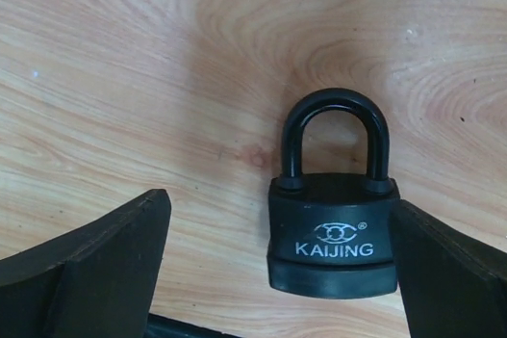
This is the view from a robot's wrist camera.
true length of the black padlock (centimetres): 8.4
width of the black padlock in scene (centimetres): 5.2
depth of the shackle (centimetres): 15.6
